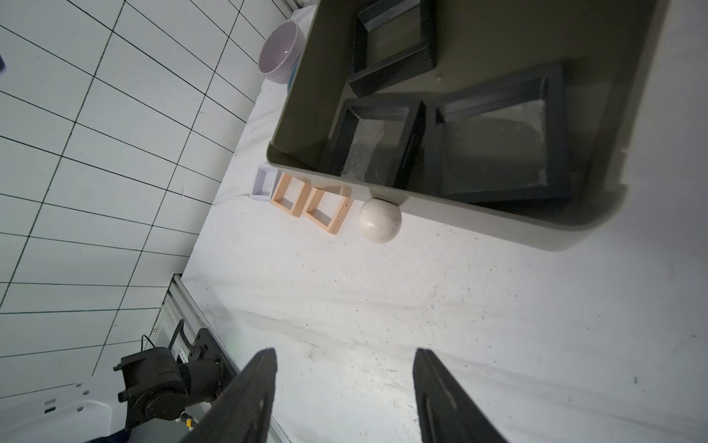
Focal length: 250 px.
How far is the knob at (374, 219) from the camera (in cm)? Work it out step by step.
Actual size: about 2.6 cm
Opposite edges: (359, 214), (400, 228)
Size in pixels = sqrt((400 - 359)^2 + (228 - 214)^2) = 43 px
Distance from the camera = focal length * actual size / size in pixels = 250 * 2.6 / 43 = 15.1 cm
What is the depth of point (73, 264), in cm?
48.6
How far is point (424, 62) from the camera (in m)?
0.167
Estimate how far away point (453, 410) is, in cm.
6.6
